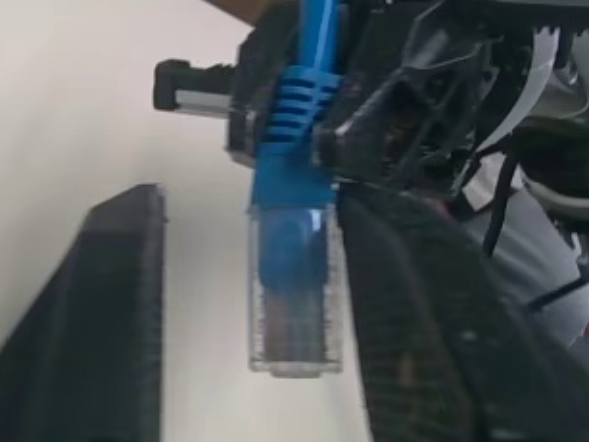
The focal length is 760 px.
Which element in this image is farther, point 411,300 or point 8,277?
point 8,277

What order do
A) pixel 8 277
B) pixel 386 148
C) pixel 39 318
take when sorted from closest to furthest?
1. pixel 39 318
2. pixel 386 148
3. pixel 8 277

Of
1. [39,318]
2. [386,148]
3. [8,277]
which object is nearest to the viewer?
[39,318]

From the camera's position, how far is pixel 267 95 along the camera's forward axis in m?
0.11

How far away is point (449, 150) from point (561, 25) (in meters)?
0.03

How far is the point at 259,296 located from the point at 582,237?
0.30 meters

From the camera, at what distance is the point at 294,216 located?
0.346 ft

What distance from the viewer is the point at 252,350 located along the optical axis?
10.5cm

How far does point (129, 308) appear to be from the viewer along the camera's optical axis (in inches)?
2.75

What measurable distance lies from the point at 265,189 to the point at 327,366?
0.03 m

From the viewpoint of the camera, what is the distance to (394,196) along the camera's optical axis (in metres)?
0.10

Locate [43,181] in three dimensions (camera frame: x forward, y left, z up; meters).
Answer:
(0.287, 0.098, 0.015)

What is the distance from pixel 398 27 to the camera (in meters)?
0.14

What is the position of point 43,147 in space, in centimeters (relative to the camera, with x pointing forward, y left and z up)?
(30.4, 10.4, 3.0)

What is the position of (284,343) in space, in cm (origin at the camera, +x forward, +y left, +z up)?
(10.4, 0.2, -1.6)

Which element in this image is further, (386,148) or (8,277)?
(8,277)

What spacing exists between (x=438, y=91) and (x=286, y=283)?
55 millimetres

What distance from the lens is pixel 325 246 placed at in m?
0.10

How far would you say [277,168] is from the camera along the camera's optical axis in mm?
108

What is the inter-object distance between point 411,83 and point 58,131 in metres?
0.23

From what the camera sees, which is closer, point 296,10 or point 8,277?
point 296,10

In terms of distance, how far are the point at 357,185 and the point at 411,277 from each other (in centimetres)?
2.9

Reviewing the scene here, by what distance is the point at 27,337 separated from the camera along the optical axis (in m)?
0.07
